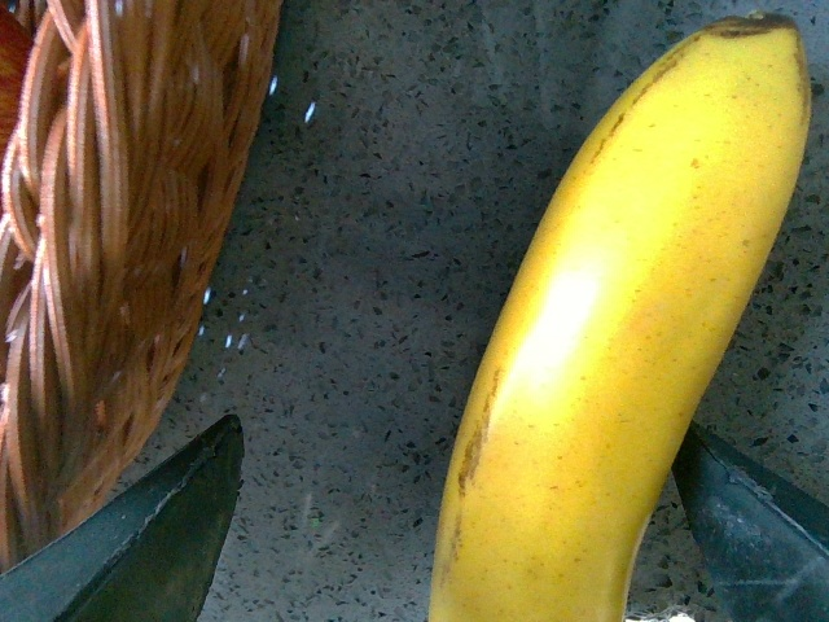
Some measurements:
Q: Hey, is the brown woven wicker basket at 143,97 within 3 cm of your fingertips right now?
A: No
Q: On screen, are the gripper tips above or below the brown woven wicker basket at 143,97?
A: Below
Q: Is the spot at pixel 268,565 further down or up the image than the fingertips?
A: Down
